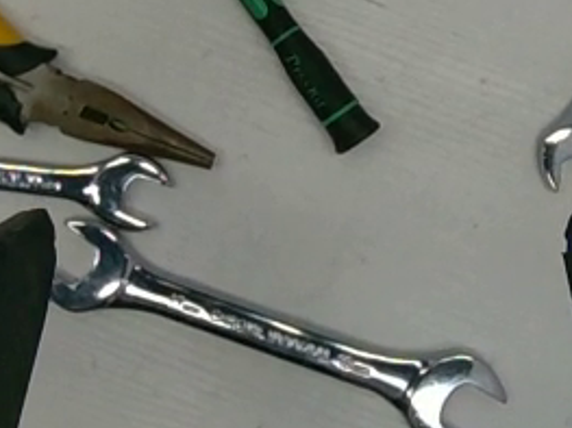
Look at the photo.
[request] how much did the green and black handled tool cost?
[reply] can't tell from the photo
[request] What's the camera depth reading for the point located at <275, 331>? Report lengths in m.
[reply] 0.329 meters
[request] i need the depth for the point at <370, 172>
Report lengths in m.
[reply] 0.325 meters
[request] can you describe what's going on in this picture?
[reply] a few hand tools are lying on a pale, light grey surface. there are shiny open-ended wrenches, a pair of worn needle-nose pliers and a dark tool handle with green bands, some of them cut off by the frame. dark gripper fingers poke in at the left and right edges.
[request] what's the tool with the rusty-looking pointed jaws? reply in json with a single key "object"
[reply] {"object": "needle-nose pliers"}
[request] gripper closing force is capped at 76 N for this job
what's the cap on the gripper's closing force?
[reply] 76 N
[request] Distance, the point located at <275, 331> to the point at <125, 190>? Report lengths in m.
[reply] 0.077 meters
